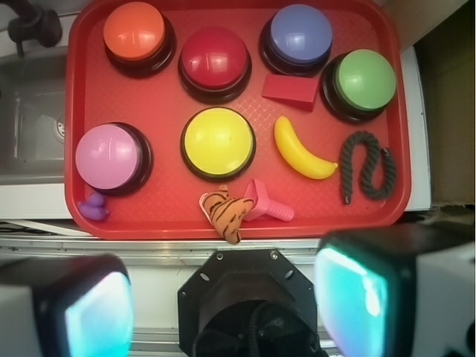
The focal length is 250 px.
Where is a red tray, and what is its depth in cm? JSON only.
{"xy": [75, 149], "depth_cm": 27.8}
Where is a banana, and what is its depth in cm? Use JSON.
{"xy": [301, 149], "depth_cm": 26.9}
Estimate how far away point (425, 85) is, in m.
0.298
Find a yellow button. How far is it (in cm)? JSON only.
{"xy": [219, 142], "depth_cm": 25.5}
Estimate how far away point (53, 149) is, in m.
0.294
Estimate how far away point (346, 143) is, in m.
0.282
